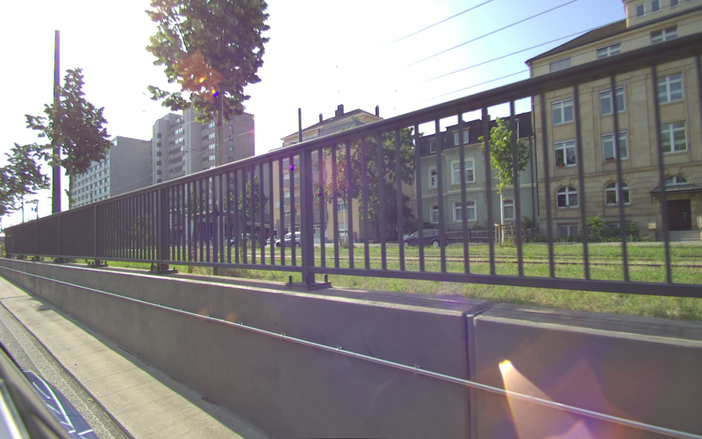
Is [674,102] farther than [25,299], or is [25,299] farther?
[25,299]

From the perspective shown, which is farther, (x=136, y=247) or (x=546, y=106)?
(x=136, y=247)

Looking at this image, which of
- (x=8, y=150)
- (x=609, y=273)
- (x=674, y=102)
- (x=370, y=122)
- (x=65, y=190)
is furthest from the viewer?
(x=8, y=150)

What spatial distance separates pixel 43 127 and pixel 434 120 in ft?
48.7

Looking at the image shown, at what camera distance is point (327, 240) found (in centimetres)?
4927

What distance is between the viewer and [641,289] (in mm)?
3375

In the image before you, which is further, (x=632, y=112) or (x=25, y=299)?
(x=25, y=299)

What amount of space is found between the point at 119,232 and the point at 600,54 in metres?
5.61

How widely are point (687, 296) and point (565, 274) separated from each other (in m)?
1.89

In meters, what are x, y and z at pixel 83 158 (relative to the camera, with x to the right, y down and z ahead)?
(-9.19, -2.05, 12.79)

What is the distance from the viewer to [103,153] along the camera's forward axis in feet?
43.7

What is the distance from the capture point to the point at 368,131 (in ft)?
6.85

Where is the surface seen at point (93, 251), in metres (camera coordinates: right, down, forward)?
(-4.13, 0.54, 5.97)

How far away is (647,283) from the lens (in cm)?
398

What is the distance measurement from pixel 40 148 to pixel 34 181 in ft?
32.7

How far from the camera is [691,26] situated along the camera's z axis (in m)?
1.23

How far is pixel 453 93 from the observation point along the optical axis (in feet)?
5.94

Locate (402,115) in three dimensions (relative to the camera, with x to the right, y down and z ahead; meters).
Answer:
(0.32, -0.57, 2.06)

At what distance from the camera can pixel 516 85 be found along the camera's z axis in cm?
163

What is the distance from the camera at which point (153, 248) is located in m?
4.34

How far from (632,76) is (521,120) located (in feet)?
1.33

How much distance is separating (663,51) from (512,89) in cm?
52

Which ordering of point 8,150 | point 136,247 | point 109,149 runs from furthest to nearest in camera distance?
point 8,150
point 109,149
point 136,247
